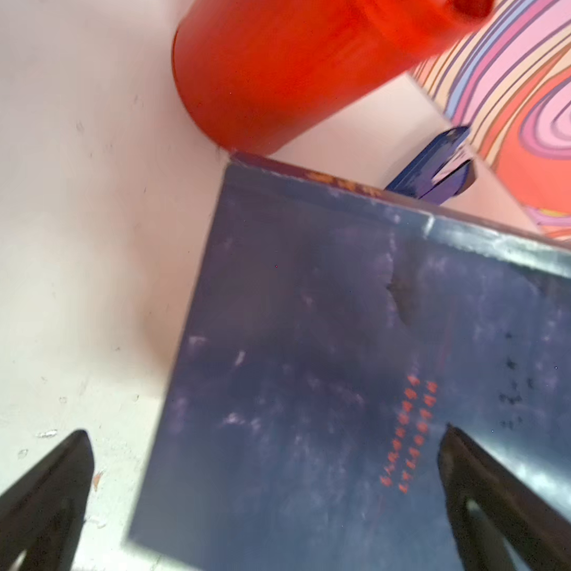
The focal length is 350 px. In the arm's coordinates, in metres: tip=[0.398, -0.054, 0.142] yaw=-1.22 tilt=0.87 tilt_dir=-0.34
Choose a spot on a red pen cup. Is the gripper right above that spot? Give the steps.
Red pen cup: pixel (307, 21)
Where the gripper would land: (126, 380)
Error right in the picture ≈ 0.034 m
Error up in the picture ≈ 0.148 m
Picture right, in the arm's axes = (cos(yaw), sin(yaw)) = (cos(-1.22), sin(-1.22)) = (0.344, -0.939)
Picture up, in the arm's axes = (-sin(yaw), cos(yaw)) = (0.939, 0.344)
Move = error right × picture right + error up × picture up = 0.034 × (0.344, -0.939) + 0.148 × (0.939, 0.344) = (0.151, 0.019) m
Goal = tip + move = (0.398, -0.054) + (0.151, 0.019) = (0.549, -0.035) m
Length of the move = √(0.151² + 0.019²) = 0.152 m
Lined up (within 0.02 m)? 0.152 ≥ 0.02, so no
